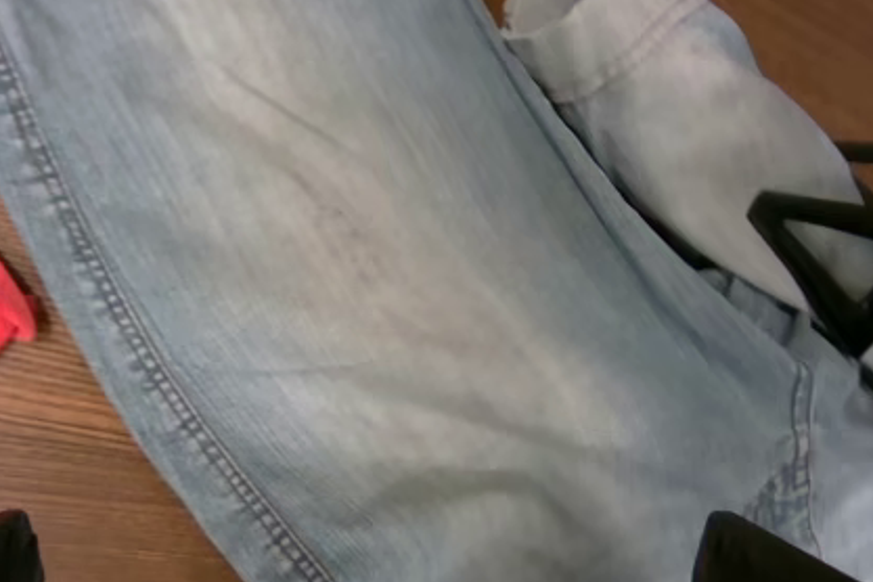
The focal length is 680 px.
### Distance, please: fingertips to the denim located at (449, 396). Answer in inches. No need to be exact.
7 inches

